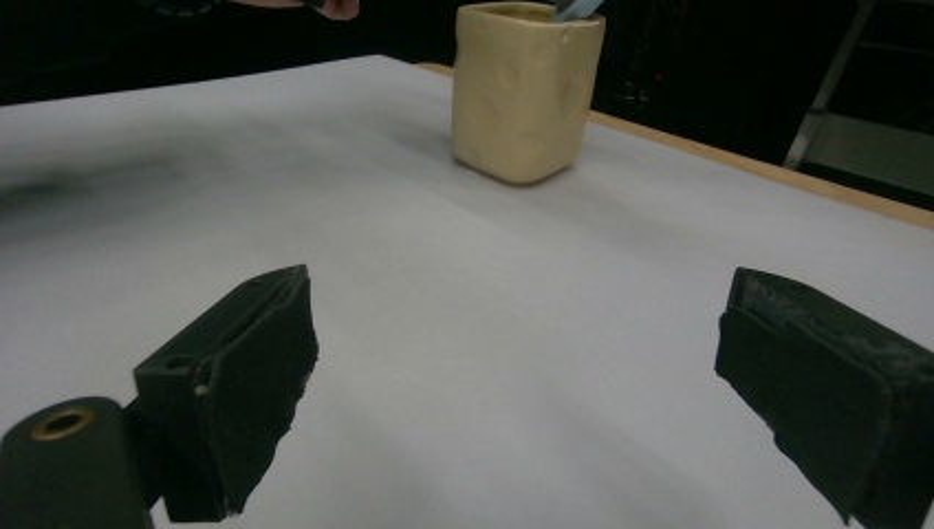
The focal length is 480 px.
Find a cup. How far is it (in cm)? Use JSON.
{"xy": [527, 60], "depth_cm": 30.0}
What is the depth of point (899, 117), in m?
1.410
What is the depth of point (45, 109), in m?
0.436
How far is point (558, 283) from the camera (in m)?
0.262
